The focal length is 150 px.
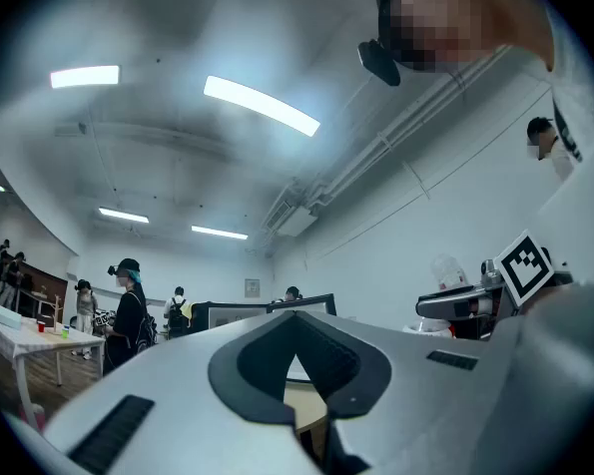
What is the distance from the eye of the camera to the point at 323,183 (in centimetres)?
242.8

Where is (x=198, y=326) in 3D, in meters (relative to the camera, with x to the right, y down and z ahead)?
(-0.484, 0.438, 0.599)

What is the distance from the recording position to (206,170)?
2361 millimetres

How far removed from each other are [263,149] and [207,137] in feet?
3.031

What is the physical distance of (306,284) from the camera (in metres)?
3.416

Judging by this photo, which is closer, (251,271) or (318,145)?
(318,145)

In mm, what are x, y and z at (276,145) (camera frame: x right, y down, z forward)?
(-349, -1520, 2234)

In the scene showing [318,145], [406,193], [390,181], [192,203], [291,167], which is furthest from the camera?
[192,203]

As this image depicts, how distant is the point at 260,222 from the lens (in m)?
3.957

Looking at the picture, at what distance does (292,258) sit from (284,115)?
135.00 inches

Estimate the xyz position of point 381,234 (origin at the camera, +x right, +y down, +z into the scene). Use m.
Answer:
(1.265, -0.051, 2.064)

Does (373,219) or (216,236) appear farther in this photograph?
(216,236)

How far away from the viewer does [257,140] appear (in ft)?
6.928

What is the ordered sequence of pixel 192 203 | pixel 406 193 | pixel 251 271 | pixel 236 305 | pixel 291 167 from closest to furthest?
pixel 236 305
pixel 406 193
pixel 291 167
pixel 192 203
pixel 251 271

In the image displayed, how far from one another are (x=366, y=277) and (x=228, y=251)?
159.38 inches

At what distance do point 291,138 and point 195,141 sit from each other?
1.541 metres

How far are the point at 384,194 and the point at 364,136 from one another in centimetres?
107.5

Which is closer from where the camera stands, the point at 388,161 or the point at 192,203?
the point at 388,161

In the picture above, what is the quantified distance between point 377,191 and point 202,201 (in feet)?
11.439

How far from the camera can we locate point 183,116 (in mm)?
1496

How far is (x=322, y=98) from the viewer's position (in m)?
1.593

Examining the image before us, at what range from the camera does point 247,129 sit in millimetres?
1925

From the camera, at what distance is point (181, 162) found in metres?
2.094
